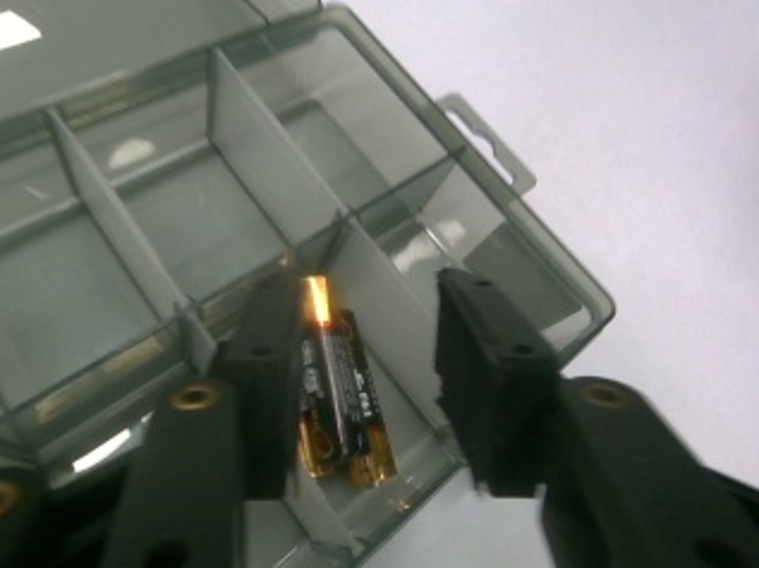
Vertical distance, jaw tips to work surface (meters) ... 0.052
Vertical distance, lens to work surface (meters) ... 0.154
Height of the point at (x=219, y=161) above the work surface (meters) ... 0.000
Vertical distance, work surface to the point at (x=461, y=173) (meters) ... 0.032
